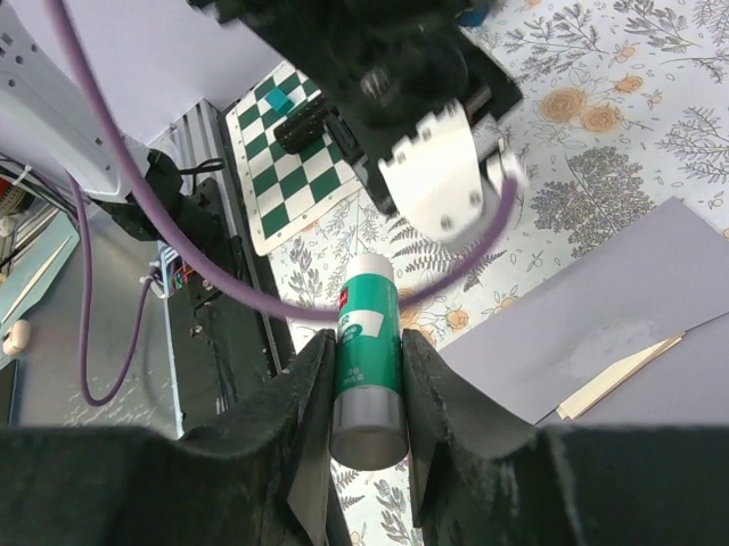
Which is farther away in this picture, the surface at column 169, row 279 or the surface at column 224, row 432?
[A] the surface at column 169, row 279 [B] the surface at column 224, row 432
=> A
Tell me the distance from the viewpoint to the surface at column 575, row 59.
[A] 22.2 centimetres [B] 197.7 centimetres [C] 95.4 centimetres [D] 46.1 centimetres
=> D
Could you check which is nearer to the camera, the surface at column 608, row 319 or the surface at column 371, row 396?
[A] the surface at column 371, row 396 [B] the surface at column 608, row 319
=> A
